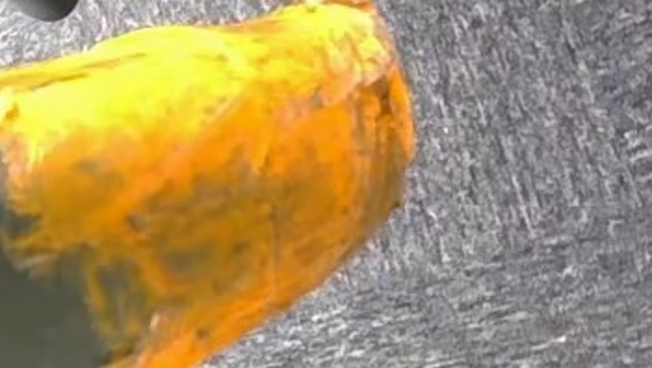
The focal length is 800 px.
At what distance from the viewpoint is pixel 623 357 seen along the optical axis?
0.568 m

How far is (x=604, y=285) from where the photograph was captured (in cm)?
57.7

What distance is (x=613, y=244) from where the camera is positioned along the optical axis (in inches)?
22.77

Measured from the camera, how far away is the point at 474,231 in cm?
61.8

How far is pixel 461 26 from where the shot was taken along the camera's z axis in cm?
64.1

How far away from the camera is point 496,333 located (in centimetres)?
60.2

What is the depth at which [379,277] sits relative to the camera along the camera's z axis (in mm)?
643

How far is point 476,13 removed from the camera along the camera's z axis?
0.638 m

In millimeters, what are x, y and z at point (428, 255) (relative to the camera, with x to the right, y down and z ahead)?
(73, 54, 630)

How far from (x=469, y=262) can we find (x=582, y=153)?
109mm

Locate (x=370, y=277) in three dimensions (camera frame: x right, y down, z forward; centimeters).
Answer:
(3.2, 7.4, 64.6)

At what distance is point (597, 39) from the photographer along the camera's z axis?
600 mm

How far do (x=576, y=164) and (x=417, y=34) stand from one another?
0.157 meters

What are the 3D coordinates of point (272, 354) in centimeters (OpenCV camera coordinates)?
(-4.7, 14.2, 67.5)
